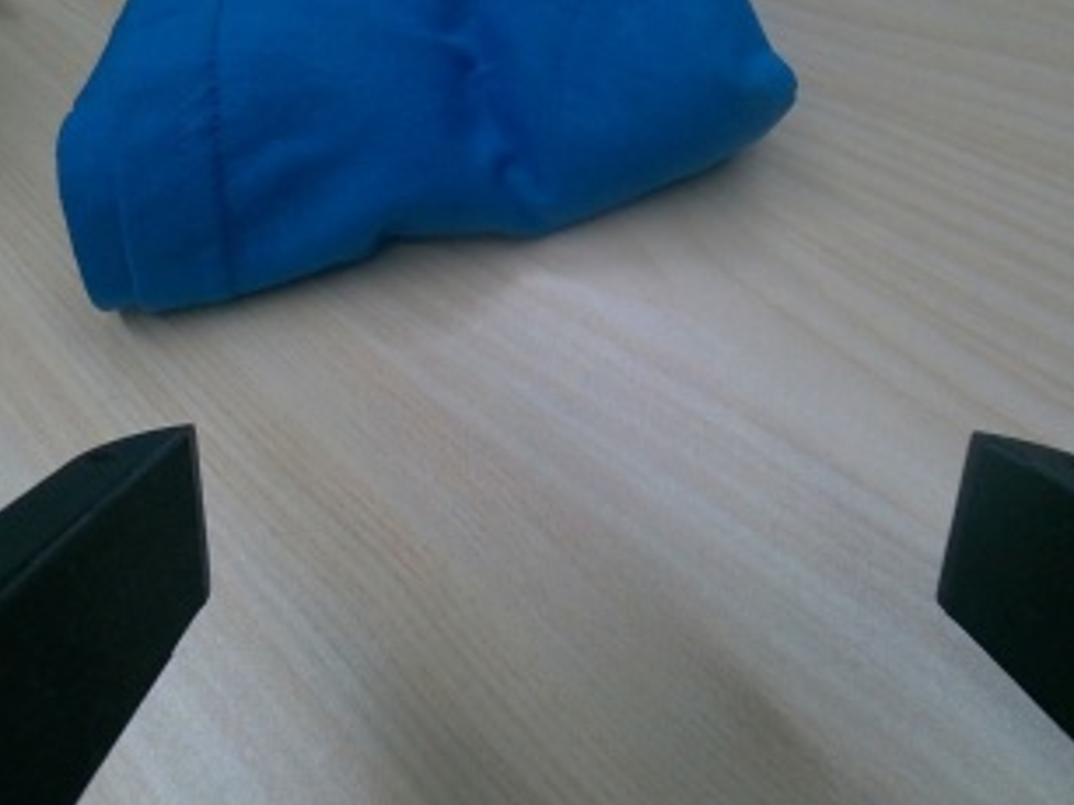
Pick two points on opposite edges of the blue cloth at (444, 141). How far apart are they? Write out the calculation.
True size ~ 13.8 cm
Edges: (61, 141), (746, 141)
Size in the image = 746 - 61 = 685 px
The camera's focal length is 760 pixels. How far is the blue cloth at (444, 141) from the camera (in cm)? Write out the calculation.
Depth = focal length * true size / size in the image = 760 * 13.8 / 685 = 15.3 cm
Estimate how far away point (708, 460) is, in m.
0.143
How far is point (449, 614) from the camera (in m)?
0.132
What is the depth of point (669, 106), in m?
0.155
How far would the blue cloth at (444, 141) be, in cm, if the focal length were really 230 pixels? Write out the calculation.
Depth = focal length * true size / size in the image = 230 * 13.8 / 685 = 4.6 cm
